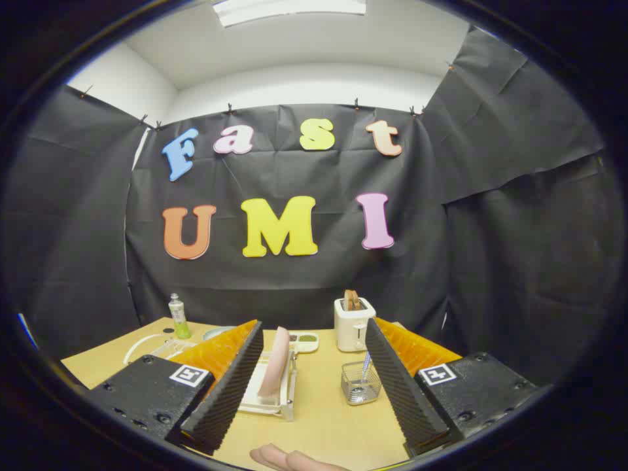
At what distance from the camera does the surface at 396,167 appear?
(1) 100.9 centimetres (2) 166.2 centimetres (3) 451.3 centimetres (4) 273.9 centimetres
(1) 100.9 centimetres
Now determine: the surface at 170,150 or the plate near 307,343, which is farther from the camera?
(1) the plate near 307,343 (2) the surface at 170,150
(2) the surface at 170,150
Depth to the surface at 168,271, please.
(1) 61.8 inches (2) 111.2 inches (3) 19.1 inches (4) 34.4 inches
(4) 34.4 inches
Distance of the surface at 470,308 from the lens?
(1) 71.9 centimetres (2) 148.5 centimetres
(1) 71.9 centimetres
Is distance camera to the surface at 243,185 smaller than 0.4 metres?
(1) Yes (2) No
(2) No
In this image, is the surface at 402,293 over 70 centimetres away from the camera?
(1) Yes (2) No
(1) Yes
